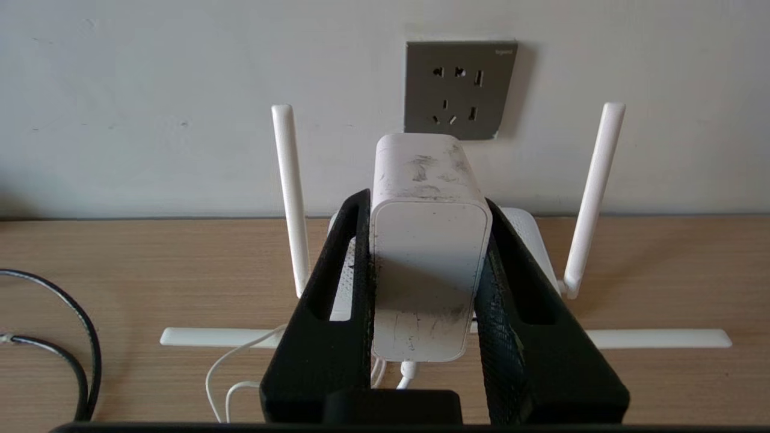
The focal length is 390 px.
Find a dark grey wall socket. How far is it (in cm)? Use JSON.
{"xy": [458, 71], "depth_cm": 28.7}
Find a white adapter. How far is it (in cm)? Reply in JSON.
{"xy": [431, 215], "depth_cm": 9.2}
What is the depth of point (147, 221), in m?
0.42
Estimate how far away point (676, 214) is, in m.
0.44
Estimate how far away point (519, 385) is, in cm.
6.9
